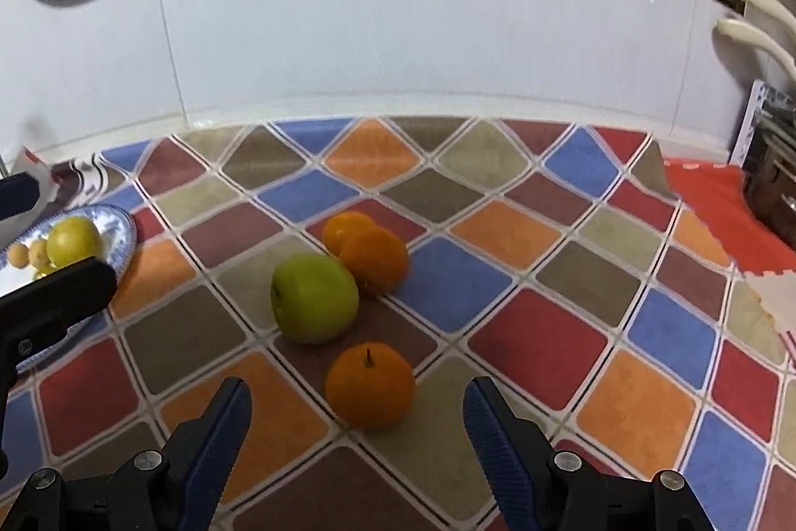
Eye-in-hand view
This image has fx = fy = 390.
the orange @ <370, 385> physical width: 4 cm
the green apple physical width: 5 cm
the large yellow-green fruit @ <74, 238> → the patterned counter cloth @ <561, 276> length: 37 cm
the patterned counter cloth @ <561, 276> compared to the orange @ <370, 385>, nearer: the orange
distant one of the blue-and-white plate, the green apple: the blue-and-white plate
